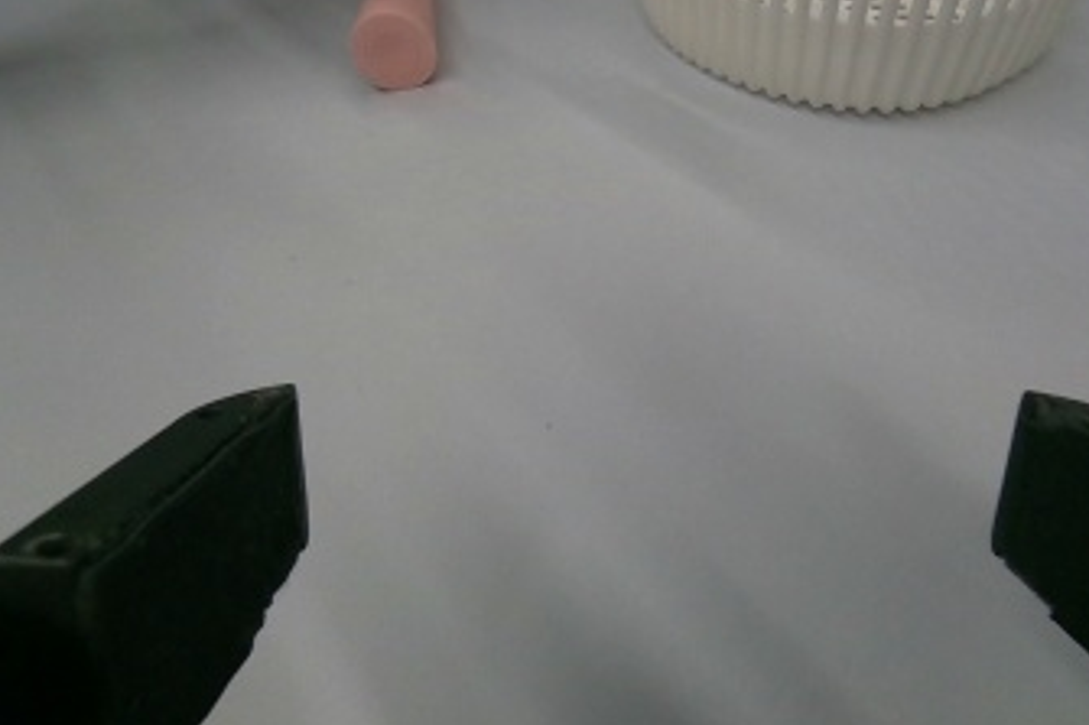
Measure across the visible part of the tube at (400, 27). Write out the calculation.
Physical size ~ 2.8 cm
Edge pixels: (355, 27), (437, 27)
Size in the image = 437 - 355 = 82 px
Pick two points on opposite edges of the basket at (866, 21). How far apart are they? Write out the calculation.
Physical size ~ 12.2 cm
Edge pixels: (661, 39), (1051, 39)
Size in the image = 1051 - 661 = 390 px
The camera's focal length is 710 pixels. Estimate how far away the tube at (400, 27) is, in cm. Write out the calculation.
Distance from the camera = focal length * physical size / size in the image = 710 * 2.8 / 82 = 24.2 cm
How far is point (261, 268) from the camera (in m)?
0.215
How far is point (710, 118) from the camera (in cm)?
23.3
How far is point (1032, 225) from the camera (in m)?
0.189
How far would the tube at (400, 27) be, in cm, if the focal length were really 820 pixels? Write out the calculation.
Distance from the camera = focal length * physical size / size in the image = 820 * 2.8 / 82 = 28.0 cm
